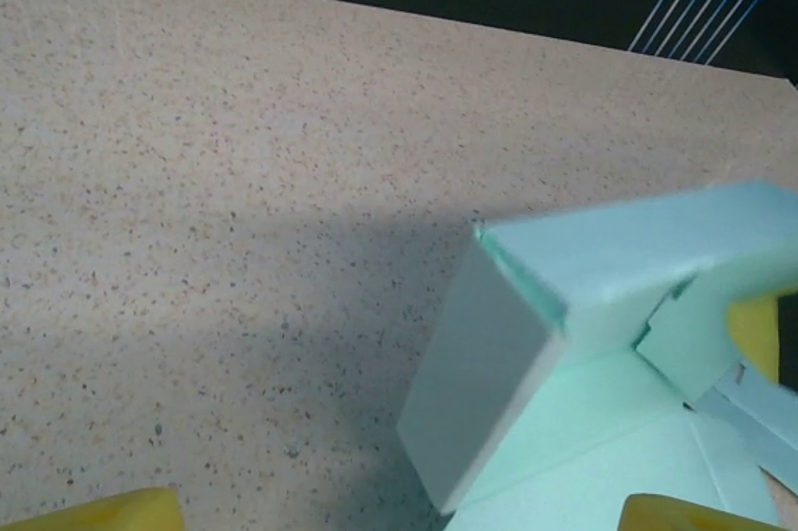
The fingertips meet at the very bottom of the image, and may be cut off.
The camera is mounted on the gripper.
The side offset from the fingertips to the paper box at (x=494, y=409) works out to 3 cm right.
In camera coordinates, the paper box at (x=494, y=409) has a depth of 16 cm.
